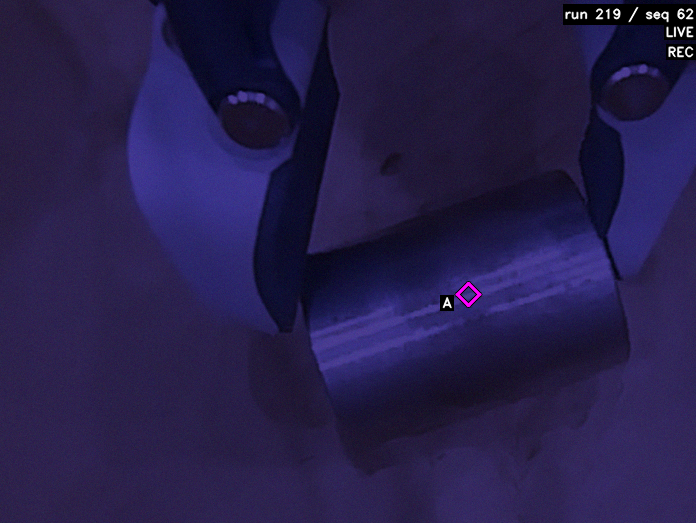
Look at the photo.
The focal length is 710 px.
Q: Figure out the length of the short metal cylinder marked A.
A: approx. 4.9 cm
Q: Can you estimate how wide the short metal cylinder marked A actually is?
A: approx. 3.4 cm
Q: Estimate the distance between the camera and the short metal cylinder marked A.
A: approx. 11.0 cm
